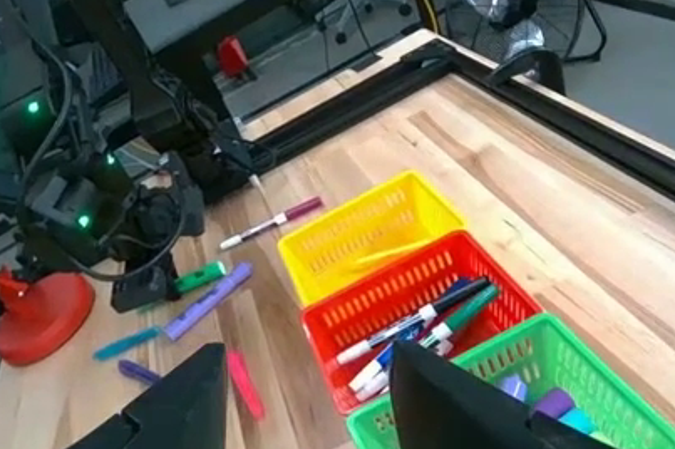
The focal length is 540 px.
[request] Do you know how far the fingertips are from the red basket at pixel [407, 283] in inches? Format: JSON
[reply] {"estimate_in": 14.3}
[request] Do you know how far the fingertips are from the green basket at pixel [538, 350] in inches? Format: JSON
[reply] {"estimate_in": 12.0}
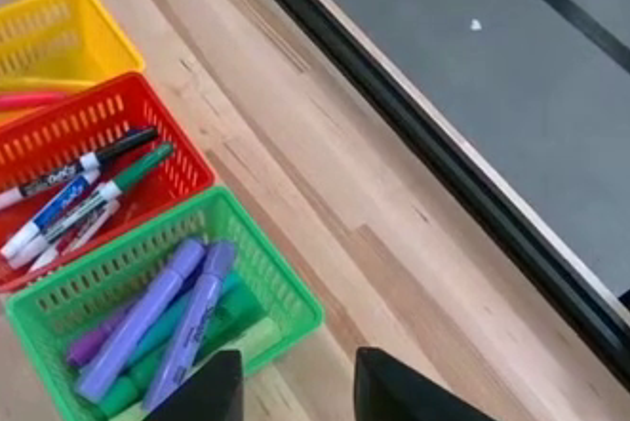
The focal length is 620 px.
[request] Do you know how far the fingertips are from the red basket at pixel [40, 141] in inches? Format: JSON
[reply] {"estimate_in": 14.5}
[request] Do you know how far the fingertips are from the green basket at pixel [63, 305] in inches? Format: JSON
[reply] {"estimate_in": 11.6}
